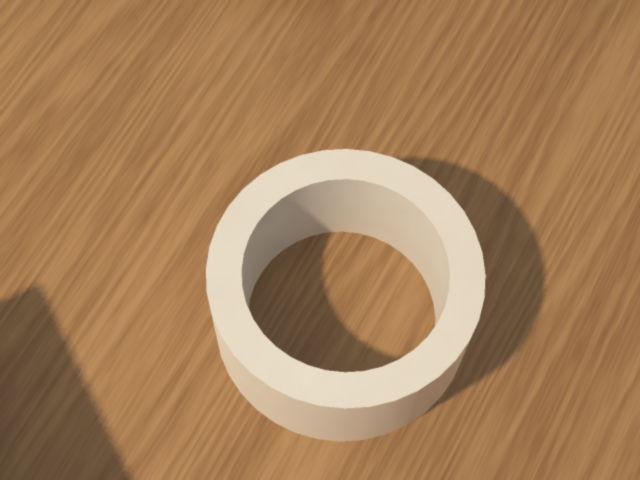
which of point (x=392, y=385) and point (x=287, y=111) does the camera see from farther away

point (x=287, y=111)

Say whether point (x=98, y=462) is located less than 30 cm from the camera that shot this.

nope

Where along the depth axis is point (x=450, y=244), counting from the camera in centimeters?

40.3 cm

Camera-to-point (x=441, y=366) range in centimeters?

38.4 cm

For this image, determine the depth of point (x=349, y=454). In centimeters, please.

41.9 cm

What is the direct line distance between point (x=392, y=385) and point (x=450, y=244) in centimeters?

5.8 cm

